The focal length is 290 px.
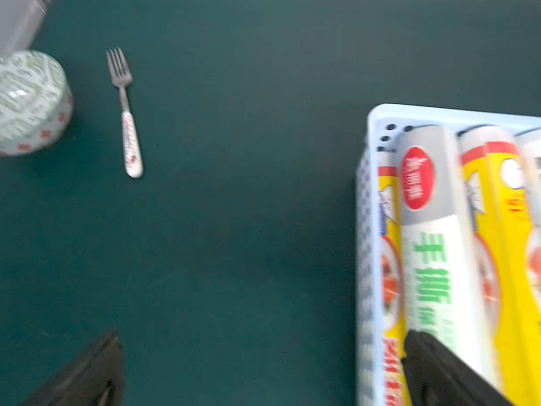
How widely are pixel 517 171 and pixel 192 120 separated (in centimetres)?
30.9

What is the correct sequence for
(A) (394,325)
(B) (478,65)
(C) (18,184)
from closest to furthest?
(A) (394,325), (C) (18,184), (B) (478,65)

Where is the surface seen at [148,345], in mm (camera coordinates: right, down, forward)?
(-103, 111, 251)

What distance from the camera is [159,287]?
0.882 ft

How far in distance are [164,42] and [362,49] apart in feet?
0.884

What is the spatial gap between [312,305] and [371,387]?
0.273 feet

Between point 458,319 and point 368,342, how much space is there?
0.055m

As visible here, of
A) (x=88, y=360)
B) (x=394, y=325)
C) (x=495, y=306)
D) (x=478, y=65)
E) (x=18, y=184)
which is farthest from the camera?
(x=478, y=65)

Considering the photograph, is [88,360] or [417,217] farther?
[417,217]

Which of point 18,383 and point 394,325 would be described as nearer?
point 394,325

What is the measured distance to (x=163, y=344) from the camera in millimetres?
252

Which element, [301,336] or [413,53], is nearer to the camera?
[301,336]

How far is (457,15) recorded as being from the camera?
404 mm

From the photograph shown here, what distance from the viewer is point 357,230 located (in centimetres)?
27.6

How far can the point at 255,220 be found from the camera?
11.51 inches

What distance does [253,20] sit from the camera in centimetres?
40.9

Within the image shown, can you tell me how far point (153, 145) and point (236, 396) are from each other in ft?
0.807

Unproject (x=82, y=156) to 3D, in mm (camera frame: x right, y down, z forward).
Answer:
(-210, -49, 322)

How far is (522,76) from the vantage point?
14.05 inches

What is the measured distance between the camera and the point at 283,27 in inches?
15.78

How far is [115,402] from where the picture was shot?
0.095 m

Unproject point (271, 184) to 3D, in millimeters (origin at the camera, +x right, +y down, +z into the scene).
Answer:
(1, -19, 307)

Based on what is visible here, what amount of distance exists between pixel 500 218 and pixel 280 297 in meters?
0.176
